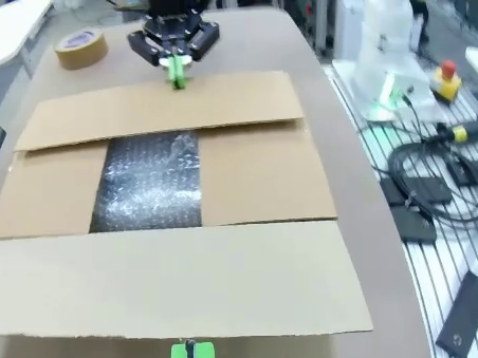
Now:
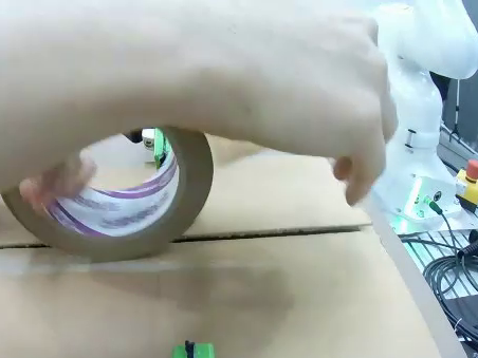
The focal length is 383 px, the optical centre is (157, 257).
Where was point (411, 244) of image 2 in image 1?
[384, 129]
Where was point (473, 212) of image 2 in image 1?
[447, 105]
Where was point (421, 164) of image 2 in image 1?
[393, 63]
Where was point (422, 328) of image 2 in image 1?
[322, 187]
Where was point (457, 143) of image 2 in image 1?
[467, 33]
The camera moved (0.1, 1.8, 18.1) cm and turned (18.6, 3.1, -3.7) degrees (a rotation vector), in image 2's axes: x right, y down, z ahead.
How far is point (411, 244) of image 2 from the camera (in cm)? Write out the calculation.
Same point in image 1: (384, 129)
Lens distortion: too large to triangulate
Depth ≈ 58.7 cm
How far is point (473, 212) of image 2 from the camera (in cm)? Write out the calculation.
Same point in image 1: (447, 105)
Lens distortion: too large to triangulate
Depth ≈ 62.8 cm
